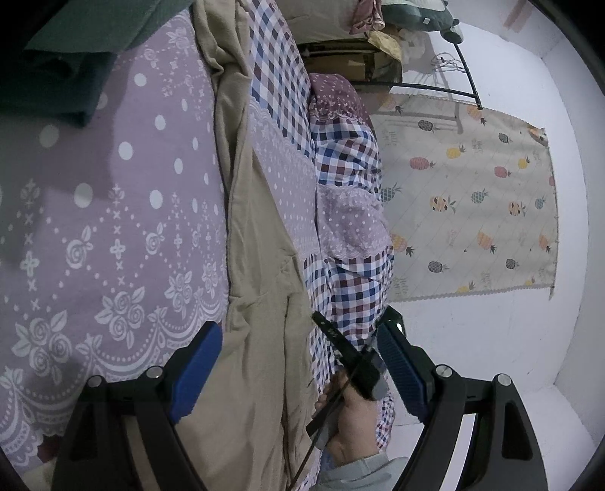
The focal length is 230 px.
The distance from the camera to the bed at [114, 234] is 7.4cm.
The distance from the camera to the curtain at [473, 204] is 104.3cm.
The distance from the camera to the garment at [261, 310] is 26.5cm.
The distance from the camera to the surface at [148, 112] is 8.3cm.
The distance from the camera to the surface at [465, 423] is 113.0cm.
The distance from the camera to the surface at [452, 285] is 114.9cm.
